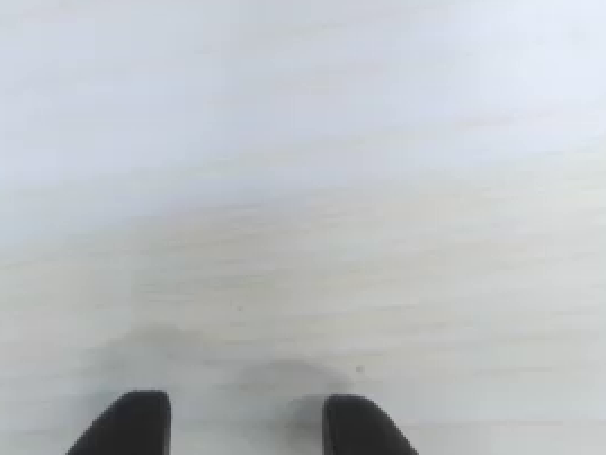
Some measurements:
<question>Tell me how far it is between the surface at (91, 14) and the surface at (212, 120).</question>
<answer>2.7cm</answer>
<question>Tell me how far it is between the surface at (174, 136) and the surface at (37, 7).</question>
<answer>3.2cm</answer>
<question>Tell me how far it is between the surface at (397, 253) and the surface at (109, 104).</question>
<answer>5.2cm</answer>
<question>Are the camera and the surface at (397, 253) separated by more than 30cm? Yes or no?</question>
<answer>no</answer>
